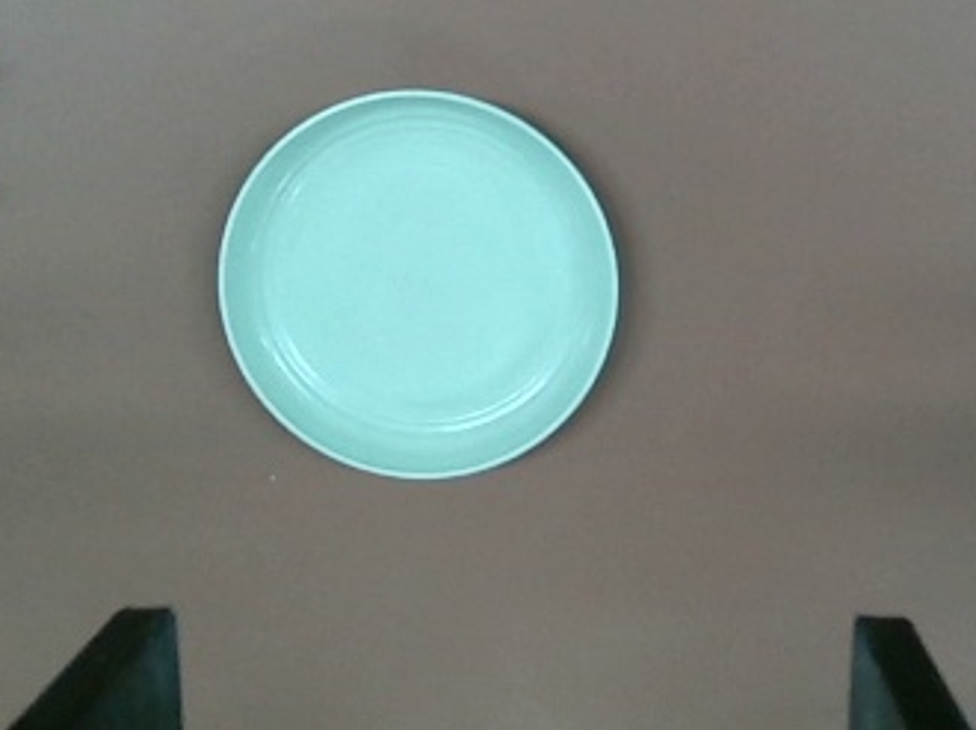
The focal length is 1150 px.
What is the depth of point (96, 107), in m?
0.579
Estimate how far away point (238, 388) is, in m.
0.607
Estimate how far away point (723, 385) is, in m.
0.605
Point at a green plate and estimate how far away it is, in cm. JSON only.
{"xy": [418, 282], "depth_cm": 59.0}
